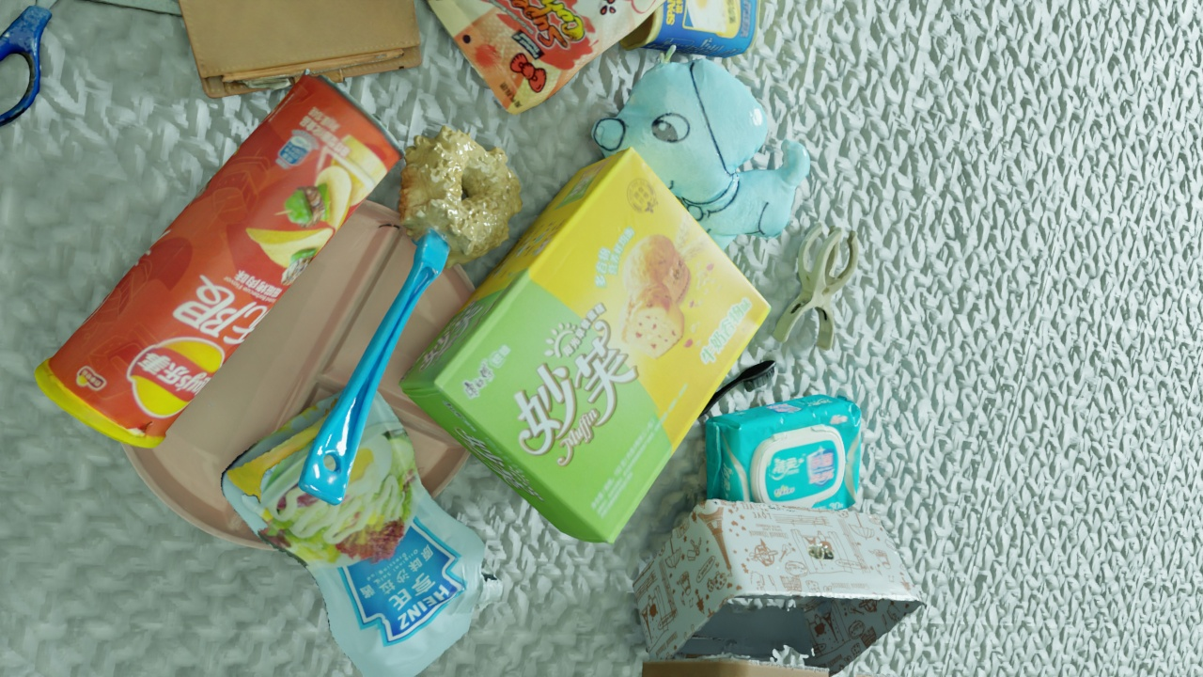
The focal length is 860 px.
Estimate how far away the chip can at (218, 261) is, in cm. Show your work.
Opposite edges: (364, 111), (83, 423)
Real size across the line of sight ≈ 23.0 cm
Size in pixels = √((364 − 83)² + (423 − 111)²) = 420 px
Distance = focal length × real size ÷ size in pixels = 860 × 23.0 ÷ 420 = 47.1 cm
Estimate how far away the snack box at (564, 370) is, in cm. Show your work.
Opposite edges: (701, 225), (494, 473)
Real size across the line of sight ≈ 21.3 cm
Size in pixels = √((701 − 494)² + (473 − 225)²) = 323 px
Distance = focal length × real size ÷ size in pixels = 860 × 21.3 ÷ 323 = 56.7 cm
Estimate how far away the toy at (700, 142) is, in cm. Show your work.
Opposite edges: (631, 89), (791, 216)
Real size across the line of sight ≈ 14.5 cm
Size in pixels = √((791 − 631)² + (216 − 89)²) = 204 px
Distance = focal length × real size ÷ size in pixels = 860 × 14.5 ÷ 204 = 61.1 cm
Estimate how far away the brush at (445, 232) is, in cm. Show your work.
Opposite edges: (462, 131), (338, 504)
Real size across the line of sight ≈ 23.0 cm
Size in pixels = √((462 − 338)² + (504 − 131)²) = 393 px
Distance = focal length × real size ÷ size in pixels = 860 × 23.0 ÷ 393 = 50.3 cm
